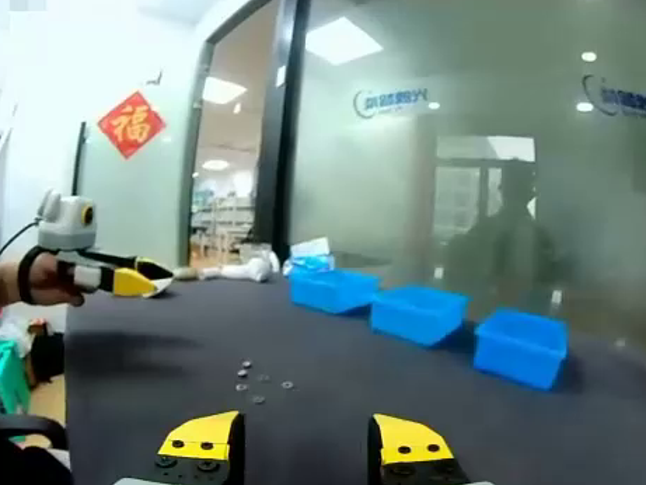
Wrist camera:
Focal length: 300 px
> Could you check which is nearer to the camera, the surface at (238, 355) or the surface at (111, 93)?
the surface at (238, 355)
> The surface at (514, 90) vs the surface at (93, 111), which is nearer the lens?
the surface at (514, 90)
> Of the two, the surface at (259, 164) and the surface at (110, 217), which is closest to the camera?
the surface at (259, 164)
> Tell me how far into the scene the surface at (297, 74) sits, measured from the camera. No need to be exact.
1010mm
